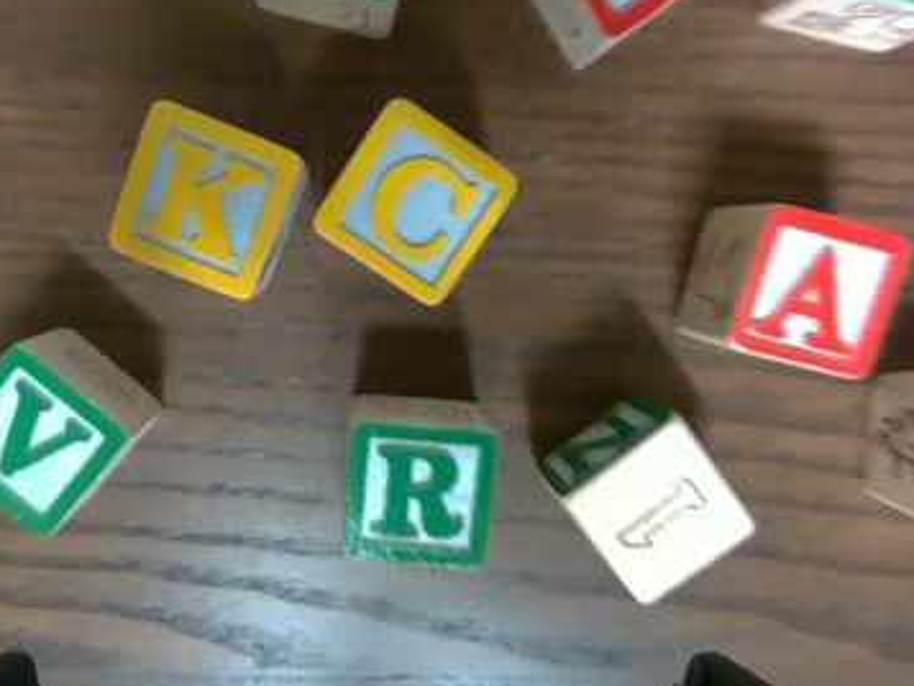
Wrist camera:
Query: Which way would a fan aimed from the block at column 52, row 421 at the yellow-faced cube at column 218, row 185 push the air, left or right as seen by the camera?
Result: right
Query: A cursor meant for the block at column 52, row 421 was placed on the yellow-faced cube at column 218, row 185 by mistake. Which direction, as seen in this photo, corrects it: left or right?
Result: left
